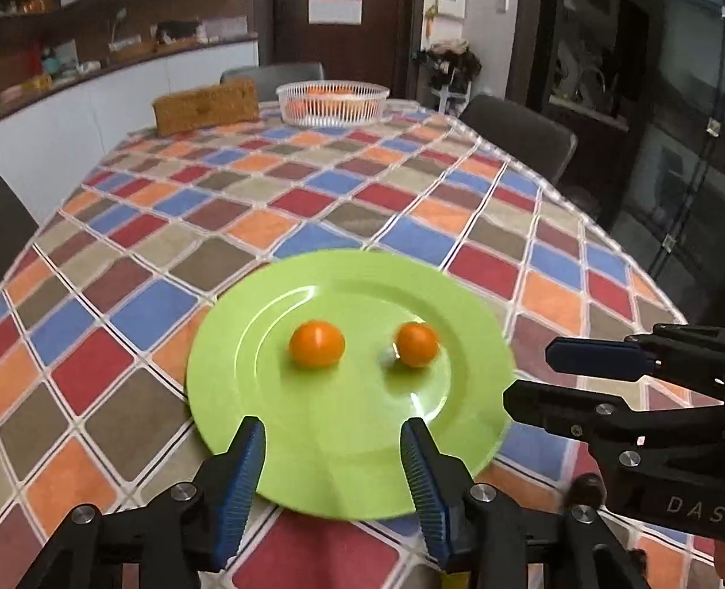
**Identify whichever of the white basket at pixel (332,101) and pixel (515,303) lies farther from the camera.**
white basket at pixel (332,101)

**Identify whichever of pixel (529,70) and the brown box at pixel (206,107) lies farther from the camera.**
pixel (529,70)

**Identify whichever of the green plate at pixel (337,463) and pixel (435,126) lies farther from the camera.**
pixel (435,126)

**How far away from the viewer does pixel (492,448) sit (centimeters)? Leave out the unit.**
17.8

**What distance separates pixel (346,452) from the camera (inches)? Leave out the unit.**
7.3

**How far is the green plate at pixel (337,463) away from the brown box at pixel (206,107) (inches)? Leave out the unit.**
32.2

